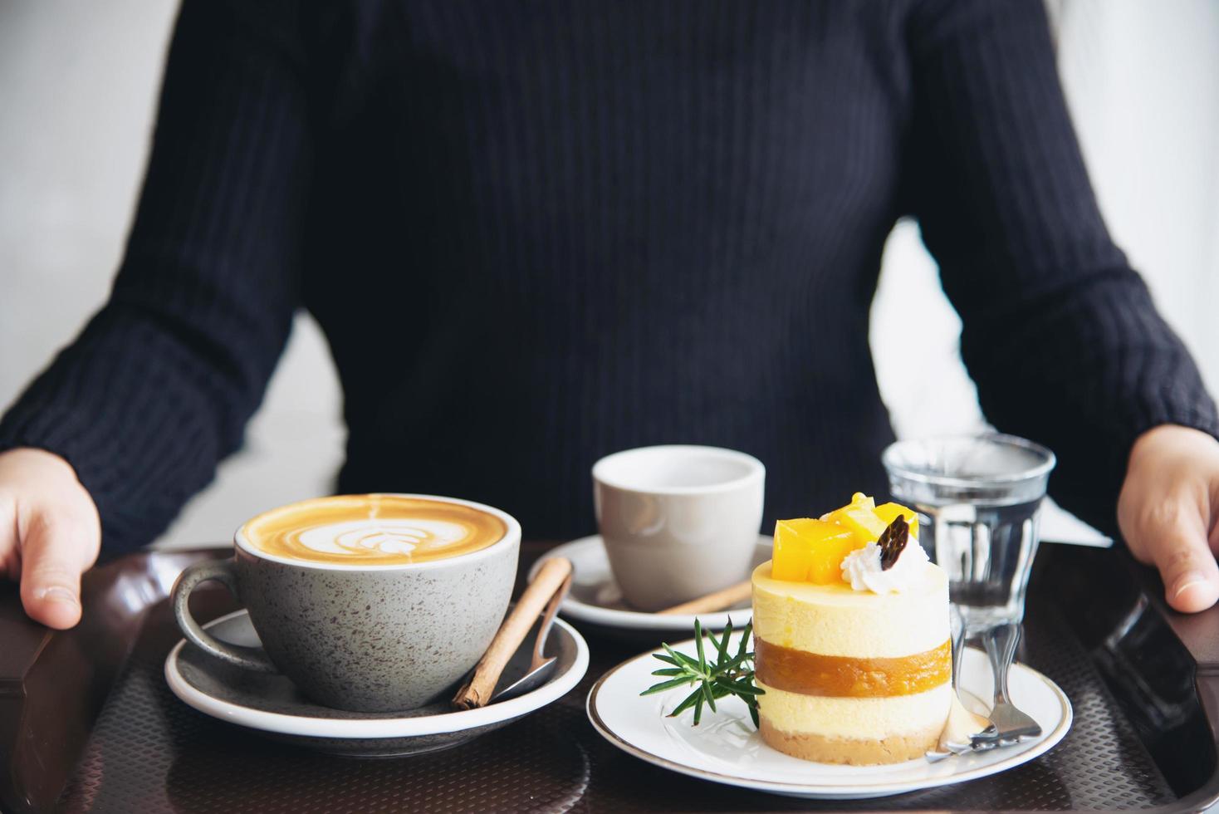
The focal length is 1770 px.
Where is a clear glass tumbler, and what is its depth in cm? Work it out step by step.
Pixel: (976, 514)
Edges: (952, 436), (1008, 621)
Span in pixels = √((1008 - 952)² + (621 - 436)²) = 193 px
Actual span ≈ 8.2 cm
Depth = focal length · actual span / span in pixels = 1770 · 8.2 / 193 = 75.2 cm
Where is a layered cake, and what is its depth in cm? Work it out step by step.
Pixel: (851, 638)
Edges: (849, 503), (856, 762)
Span in pixels = √((856 - 849)² + (762 - 503)²) = 259 px
Actual span ≈ 8.9 cm
Depth = focal length · actual span / span in pixels = 1770 · 8.9 / 259 = 60.8 cm
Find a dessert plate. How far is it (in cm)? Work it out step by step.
Pixel: (795, 775)
Edges: (594, 724), (1058, 738)
Span in pixels = √((1058 - 594)² + (738 - 724)²) = 464 px
Actual span ≈ 15.7 cm
Depth = focal length · actual span / span in pixels = 1770 · 15.7 / 464 = 59.9 cm
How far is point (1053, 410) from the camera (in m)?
0.910
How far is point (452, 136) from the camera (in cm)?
98.4
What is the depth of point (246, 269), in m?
0.961
